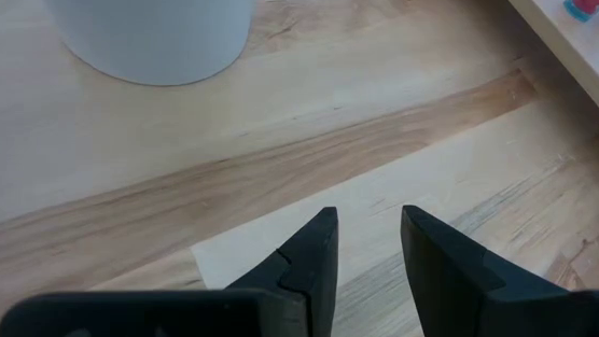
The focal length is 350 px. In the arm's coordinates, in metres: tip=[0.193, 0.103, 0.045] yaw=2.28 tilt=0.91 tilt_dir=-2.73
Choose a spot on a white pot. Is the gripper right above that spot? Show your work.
White pot: pixel (153, 18)
Spot straight below the gripper: (317, 259)
Gap right in the image ≈ -0.081 m
Gap up in the image ≈ 0.073 m
Image right, in the arm's axes = (cos(yaw), sin(yaw)) = (cos(2.28), sin(2.28)) = (-0.651, 0.759)
Image up, in the arm's axes = (-sin(yaw), cos(yaw)) = (-0.759, -0.651)
Move = gap right × image right + gap up × image up = -0.081 × (-0.651, 0.759) + 0.073 × (-0.759, -0.651) = (-0.003, -0.109) m
Target = tip + move = (0.193, 0.103) + (-0.003, -0.109) = (0.190, -0.006) m
Length of the move = √((-0.003)² + (-0.109)²) = 0.109 m
Lined up (within 0.02 m)? 0.109 ≥ 0.02, so no
